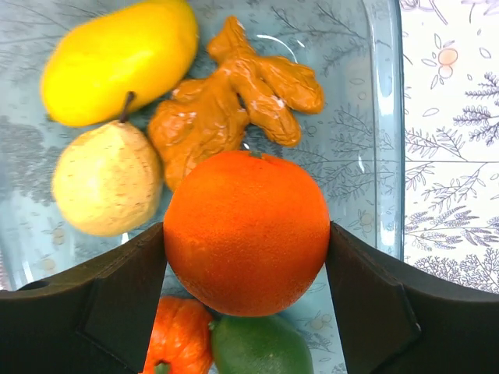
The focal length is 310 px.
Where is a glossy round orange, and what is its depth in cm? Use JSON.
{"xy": [247, 231], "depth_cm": 11.3}
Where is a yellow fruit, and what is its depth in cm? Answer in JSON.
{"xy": [117, 58], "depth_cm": 18.5}
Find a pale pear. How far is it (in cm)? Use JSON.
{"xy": [107, 180], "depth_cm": 19.2}
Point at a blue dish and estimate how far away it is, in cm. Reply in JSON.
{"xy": [386, 117], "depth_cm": 22.9}
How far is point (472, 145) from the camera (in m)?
0.226
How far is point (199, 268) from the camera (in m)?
0.118
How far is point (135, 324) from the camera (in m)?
0.103
